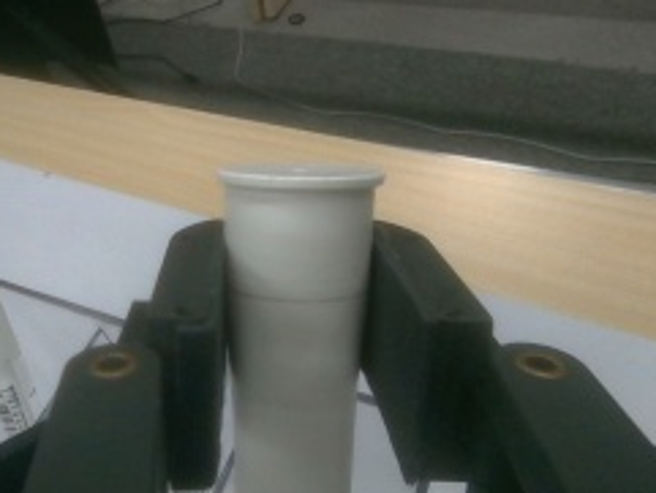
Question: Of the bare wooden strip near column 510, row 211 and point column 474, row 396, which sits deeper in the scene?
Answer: bare wooden strip near column 510, row 211

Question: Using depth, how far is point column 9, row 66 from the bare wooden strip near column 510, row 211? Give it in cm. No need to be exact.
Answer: 133

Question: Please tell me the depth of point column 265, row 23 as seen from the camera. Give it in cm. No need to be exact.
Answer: 166

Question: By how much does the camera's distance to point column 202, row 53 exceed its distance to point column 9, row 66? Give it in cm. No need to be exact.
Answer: 39

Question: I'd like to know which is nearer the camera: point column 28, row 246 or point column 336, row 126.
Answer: point column 28, row 246

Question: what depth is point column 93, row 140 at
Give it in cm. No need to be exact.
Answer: 38

